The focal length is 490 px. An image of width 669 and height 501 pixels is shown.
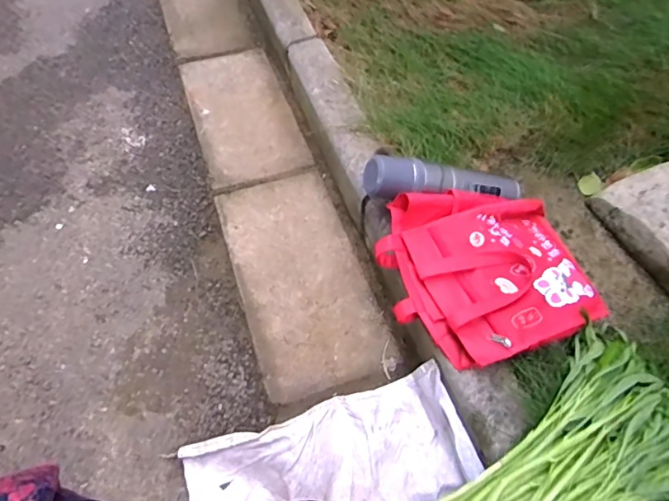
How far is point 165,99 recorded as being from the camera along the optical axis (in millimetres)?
1269

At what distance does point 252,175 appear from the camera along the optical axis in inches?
43.19

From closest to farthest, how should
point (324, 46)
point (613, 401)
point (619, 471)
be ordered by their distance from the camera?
1. point (619, 471)
2. point (613, 401)
3. point (324, 46)

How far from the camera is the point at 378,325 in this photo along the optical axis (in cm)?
87.9

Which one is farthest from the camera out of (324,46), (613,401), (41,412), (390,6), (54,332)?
(390,6)

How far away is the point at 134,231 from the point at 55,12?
967 mm

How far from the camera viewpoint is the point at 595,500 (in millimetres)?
551

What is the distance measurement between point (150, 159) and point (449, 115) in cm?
67.8

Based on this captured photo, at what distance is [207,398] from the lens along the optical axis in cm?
81.4

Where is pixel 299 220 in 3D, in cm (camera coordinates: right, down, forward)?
(-7.2, -6.3, 102.2)

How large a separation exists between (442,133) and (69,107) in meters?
0.93

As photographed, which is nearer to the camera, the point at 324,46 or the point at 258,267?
the point at 258,267

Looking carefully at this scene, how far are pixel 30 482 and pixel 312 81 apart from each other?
93.4cm

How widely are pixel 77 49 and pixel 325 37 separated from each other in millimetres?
733

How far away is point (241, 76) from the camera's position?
131.0 centimetres

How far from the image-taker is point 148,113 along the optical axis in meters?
1.24

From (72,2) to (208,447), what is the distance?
1.50 meters

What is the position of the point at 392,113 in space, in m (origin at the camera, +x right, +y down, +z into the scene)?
(0.120, -0.284, 1.012)

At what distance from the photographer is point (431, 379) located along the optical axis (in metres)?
0.72

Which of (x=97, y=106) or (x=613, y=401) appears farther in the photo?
(x=97, y=106)

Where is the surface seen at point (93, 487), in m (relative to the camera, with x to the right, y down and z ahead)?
(-0.359, 0.353, 0.740)

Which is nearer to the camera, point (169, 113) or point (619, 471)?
point (619, 471)

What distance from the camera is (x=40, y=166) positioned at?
1139 mm
